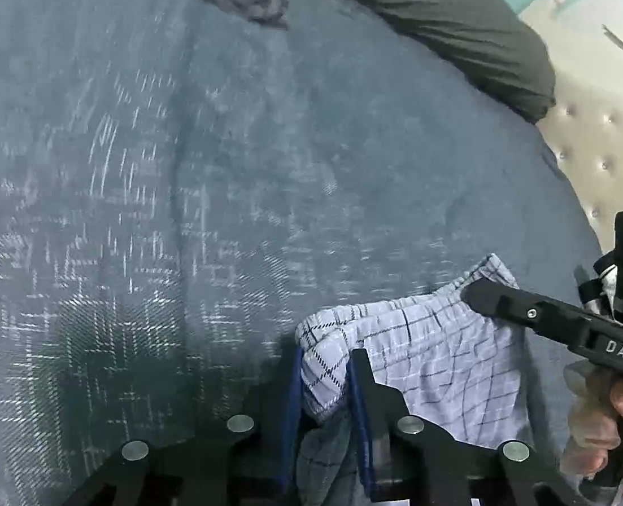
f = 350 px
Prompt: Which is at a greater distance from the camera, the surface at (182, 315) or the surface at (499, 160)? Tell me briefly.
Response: The surface at (499, 160) is further away.

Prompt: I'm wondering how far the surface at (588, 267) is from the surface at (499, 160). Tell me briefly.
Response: About 32.8 cm, straight-line.

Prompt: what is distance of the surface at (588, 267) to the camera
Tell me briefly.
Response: Close to 56.9 cm.

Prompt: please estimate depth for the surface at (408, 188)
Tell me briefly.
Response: Maybe 28.0 cm.

